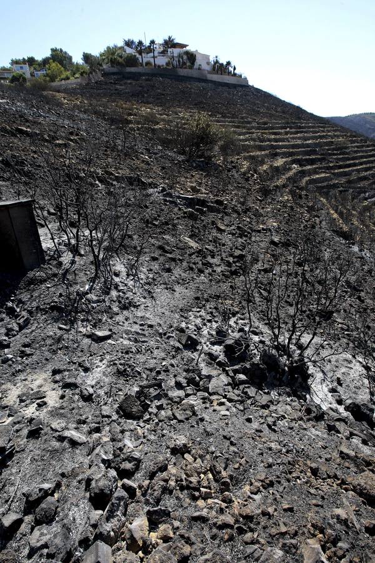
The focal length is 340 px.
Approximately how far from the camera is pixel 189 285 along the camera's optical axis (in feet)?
19.8

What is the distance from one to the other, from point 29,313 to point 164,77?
45.2 meters

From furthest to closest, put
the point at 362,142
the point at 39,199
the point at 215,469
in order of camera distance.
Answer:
the point at 362,142 > the point at 39,199 > the point at 215,469

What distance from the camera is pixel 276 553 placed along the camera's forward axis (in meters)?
2.10

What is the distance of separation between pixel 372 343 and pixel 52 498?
5.53 m

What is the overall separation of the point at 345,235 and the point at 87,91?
82.9 feet

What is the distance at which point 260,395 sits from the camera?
3861 millimetres

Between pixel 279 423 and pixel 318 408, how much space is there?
721 mm

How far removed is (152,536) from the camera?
2170mm

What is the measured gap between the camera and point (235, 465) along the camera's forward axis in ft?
9.07

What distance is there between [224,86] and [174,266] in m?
45.8

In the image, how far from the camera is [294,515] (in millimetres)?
2406

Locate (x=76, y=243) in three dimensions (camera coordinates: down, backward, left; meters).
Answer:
(-0.63, -5.63, 1.86)

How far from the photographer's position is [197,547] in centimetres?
210

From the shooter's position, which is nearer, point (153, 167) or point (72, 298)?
point (72, 298)

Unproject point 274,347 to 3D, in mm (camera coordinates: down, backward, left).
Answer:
(933, -4758, -1225)

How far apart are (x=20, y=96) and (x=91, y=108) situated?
4069 mm

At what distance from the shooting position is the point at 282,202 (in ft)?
39.5

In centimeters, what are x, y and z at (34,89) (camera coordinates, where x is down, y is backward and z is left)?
(-1216, -2134, 974)

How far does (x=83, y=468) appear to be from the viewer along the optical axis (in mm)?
2498

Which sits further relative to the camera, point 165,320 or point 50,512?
point 165,320

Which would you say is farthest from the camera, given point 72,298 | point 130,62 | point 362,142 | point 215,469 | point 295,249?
point 130,62

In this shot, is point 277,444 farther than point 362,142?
No
